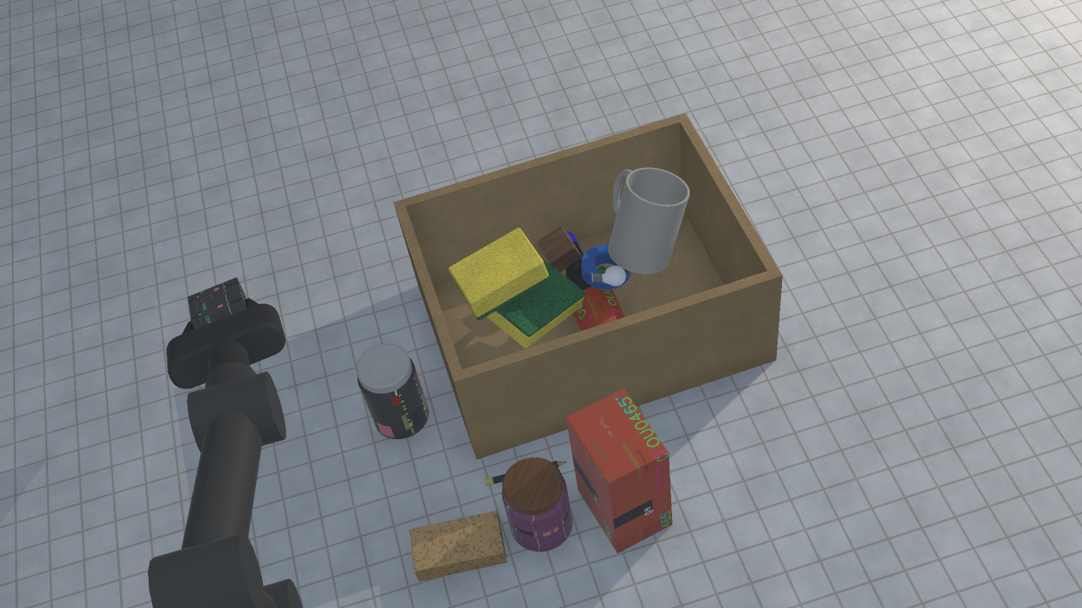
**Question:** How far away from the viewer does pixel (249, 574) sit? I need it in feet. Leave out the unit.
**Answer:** 3.4

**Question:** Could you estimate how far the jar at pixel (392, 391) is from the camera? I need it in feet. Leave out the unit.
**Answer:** 4.8

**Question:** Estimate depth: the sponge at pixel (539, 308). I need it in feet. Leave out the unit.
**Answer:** 5.0

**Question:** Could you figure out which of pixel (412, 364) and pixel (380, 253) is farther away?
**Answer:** pixel (380, 253)

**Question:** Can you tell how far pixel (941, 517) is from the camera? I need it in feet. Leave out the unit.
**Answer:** 4.6

